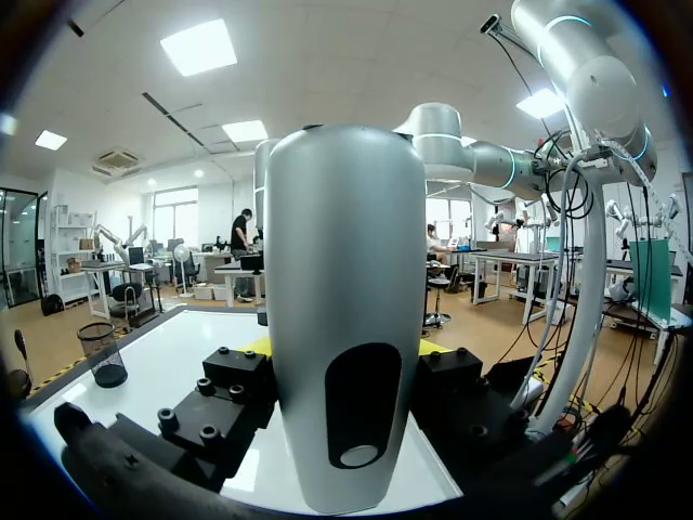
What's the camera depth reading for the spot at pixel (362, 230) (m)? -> 0.06
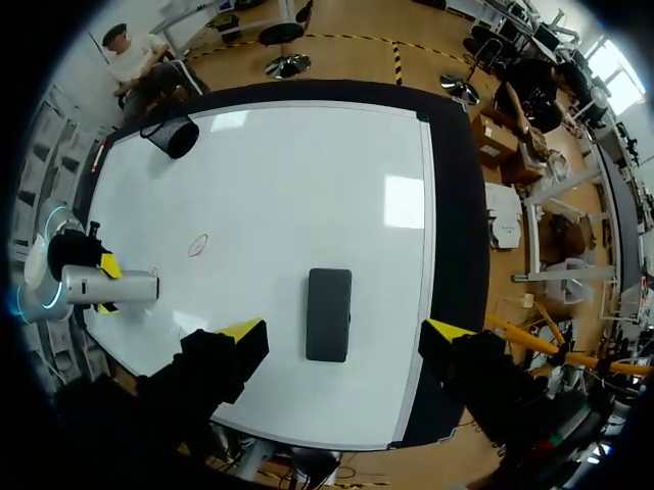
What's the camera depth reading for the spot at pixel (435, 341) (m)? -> 0.08
